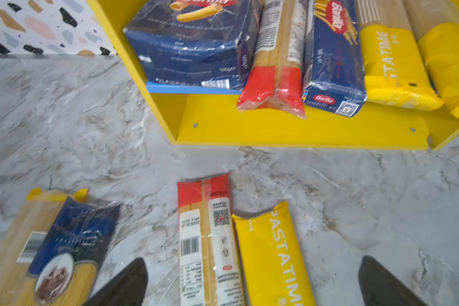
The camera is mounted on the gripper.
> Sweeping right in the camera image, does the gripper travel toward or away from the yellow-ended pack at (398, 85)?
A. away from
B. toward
B
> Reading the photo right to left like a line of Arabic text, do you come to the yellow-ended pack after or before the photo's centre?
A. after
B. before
B
